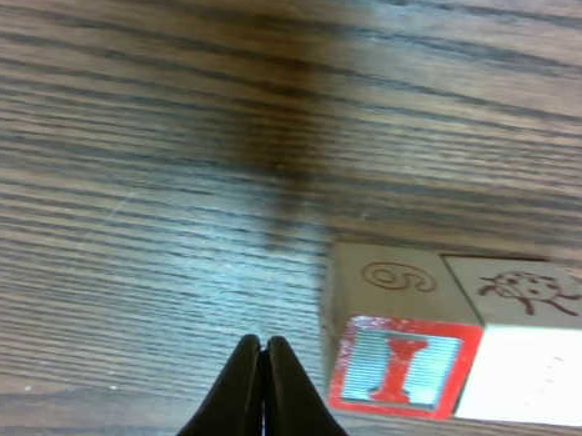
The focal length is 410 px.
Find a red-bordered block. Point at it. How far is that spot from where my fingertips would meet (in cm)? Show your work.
Where the fingertips would meet: at (260, 358), depth ~ 9.5 cm
Red-bordered block: at (405, 356), depth ~ 8.7 cm
Ahead = object depth - fingertip depth = 8.7 - 9.5 = -0.8 cm
Right of the fingertips ~ 3.1 cm
Down from the fingertips ~ -0.3 cm
Distance = sqrt(ahead**2 + right**2 + down**2) = sqrt((-0.8)**2 + 3.1**2 + (-0.3)**2) = 3.2 cm
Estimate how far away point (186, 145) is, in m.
0.103
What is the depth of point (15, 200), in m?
0.113
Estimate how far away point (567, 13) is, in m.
0.085
